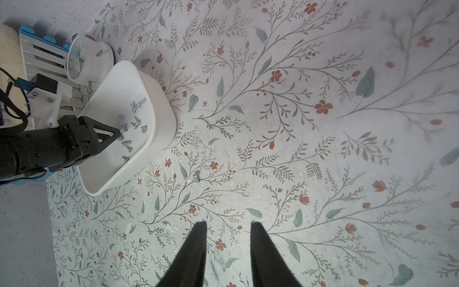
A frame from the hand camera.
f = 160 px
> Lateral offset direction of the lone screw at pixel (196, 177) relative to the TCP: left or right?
left
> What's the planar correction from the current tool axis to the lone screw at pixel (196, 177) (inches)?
left 2.2 inches, down 3.7 inches
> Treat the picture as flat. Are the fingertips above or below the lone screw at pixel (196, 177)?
below
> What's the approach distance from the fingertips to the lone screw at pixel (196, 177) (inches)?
6.5 inches
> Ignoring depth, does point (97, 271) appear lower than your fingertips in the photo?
yes
